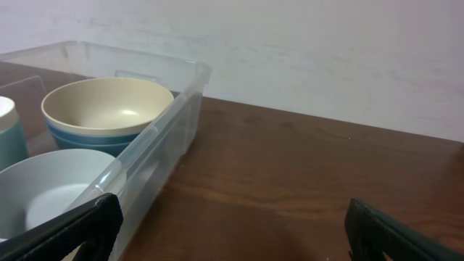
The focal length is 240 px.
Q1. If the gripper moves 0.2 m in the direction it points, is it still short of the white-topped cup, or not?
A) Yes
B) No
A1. B)

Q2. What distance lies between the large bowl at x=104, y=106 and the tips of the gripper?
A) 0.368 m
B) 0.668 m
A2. A)

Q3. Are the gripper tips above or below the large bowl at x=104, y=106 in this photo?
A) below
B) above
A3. A)

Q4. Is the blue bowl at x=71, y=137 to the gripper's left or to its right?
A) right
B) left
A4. B)

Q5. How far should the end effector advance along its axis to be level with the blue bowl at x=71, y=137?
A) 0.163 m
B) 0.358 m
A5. A)

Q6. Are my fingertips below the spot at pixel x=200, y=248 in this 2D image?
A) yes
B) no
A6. B)

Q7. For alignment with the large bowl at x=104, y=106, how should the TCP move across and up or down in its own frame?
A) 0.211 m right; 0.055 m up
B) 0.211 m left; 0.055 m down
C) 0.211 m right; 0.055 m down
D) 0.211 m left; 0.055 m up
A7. B)

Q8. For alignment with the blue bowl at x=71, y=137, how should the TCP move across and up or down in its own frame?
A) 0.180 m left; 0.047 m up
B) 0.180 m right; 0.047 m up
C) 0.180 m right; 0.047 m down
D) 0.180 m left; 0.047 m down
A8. D)

